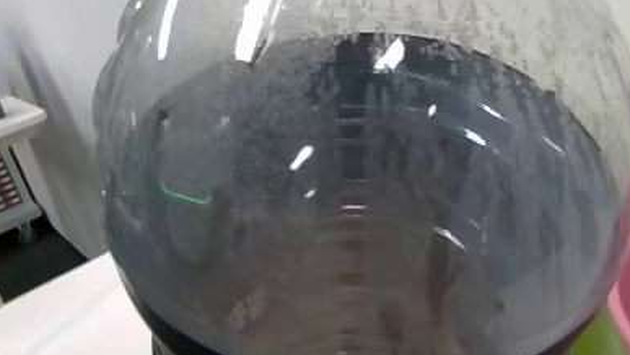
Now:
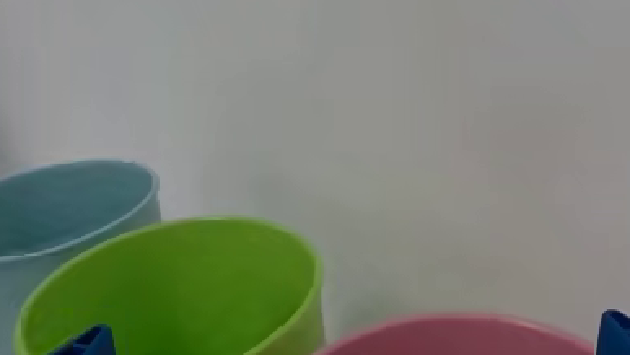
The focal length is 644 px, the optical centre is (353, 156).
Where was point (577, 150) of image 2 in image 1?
out of view
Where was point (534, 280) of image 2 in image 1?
out of view
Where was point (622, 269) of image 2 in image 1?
out of view
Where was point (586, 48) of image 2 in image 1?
out of view
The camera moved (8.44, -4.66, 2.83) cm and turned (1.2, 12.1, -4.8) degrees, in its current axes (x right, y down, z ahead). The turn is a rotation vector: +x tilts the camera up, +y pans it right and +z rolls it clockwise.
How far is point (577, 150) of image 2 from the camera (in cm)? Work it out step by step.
Same point in image 1: out of view, so can't triangulate
Depth by eye ≈ 38.0 cm
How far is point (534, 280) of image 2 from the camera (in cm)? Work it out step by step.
Same point in image 1: out of view, so can't triangulate
Depth by eye ≈ 43.1 cm
